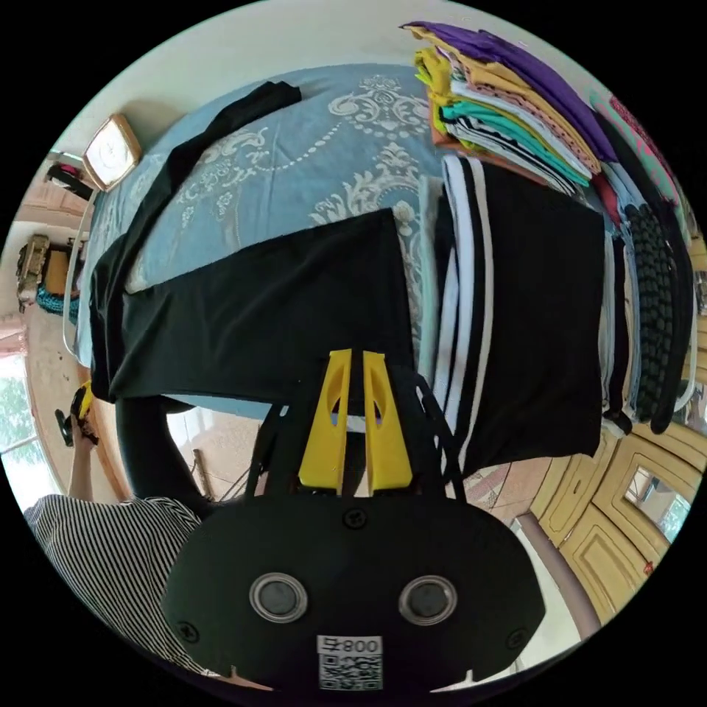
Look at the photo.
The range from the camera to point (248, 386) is 13.3 inches.
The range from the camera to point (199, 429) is 43.8 inches.
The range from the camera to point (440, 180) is 8.7 inches.
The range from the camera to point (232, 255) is 12.8 inches.
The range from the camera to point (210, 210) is 12.7 inches.
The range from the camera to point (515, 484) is 36.8 inches.
